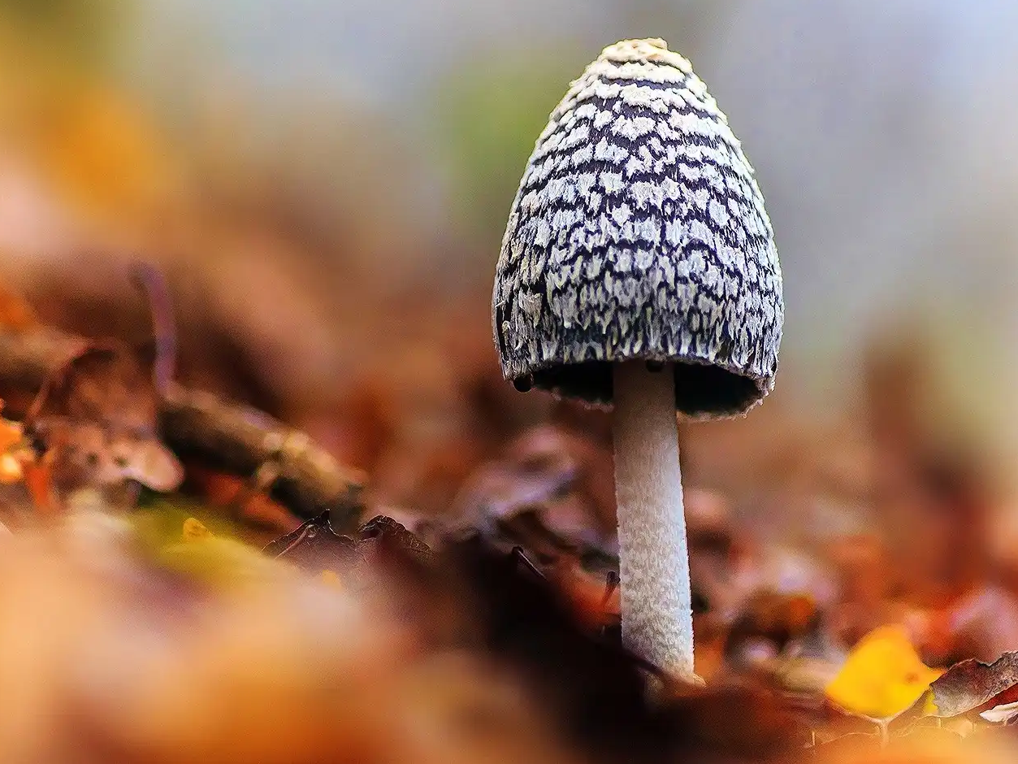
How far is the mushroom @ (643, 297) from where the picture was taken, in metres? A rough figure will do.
0.20 metres
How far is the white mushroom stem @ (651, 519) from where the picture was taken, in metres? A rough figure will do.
0.22 metres
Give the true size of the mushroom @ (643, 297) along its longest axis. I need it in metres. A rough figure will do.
0.11 metres
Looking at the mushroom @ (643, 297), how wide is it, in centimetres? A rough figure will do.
5 centimetres
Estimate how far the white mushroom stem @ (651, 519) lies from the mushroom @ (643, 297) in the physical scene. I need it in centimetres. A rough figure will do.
5 centimetres
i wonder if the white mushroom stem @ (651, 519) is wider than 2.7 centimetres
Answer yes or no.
no
